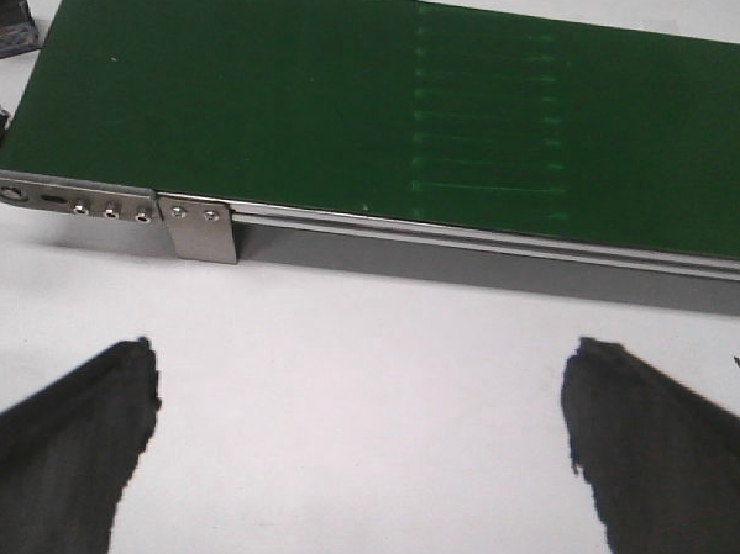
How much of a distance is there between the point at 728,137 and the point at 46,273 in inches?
15.11

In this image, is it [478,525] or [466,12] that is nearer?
[478,525]

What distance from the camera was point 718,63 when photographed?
35.8 centimetres

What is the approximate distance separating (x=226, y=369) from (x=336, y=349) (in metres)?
0.060

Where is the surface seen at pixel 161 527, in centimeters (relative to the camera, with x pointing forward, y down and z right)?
(29.6, 11.8, -9.9)

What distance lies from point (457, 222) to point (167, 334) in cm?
16.7

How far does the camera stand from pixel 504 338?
35.3 cm

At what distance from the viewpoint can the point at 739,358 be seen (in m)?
0.365

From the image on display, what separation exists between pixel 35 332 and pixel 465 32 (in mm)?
288

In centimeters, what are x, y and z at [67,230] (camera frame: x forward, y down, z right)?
(34.5, -2.7, -17.3)

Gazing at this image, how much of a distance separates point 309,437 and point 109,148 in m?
0.175

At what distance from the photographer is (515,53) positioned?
0.343 metres

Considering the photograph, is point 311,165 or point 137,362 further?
point 311,165

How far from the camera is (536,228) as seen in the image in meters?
0.302

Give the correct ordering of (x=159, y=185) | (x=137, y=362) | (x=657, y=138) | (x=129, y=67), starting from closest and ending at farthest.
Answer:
(x=137, y=362) → (x=159, y=185) → (x=129, y=67) → (x=657, y=138)

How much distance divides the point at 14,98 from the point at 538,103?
1.041 feet

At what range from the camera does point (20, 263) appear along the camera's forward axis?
13.17 inches

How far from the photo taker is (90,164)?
0.286 metres

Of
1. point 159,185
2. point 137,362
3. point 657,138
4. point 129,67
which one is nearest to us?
point 137,362

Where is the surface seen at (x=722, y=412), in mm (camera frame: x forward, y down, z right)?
(77, 17, 44)

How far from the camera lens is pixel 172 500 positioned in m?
0.301

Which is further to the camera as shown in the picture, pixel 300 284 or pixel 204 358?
pixel 300 284

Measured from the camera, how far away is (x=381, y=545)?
0.305 meters
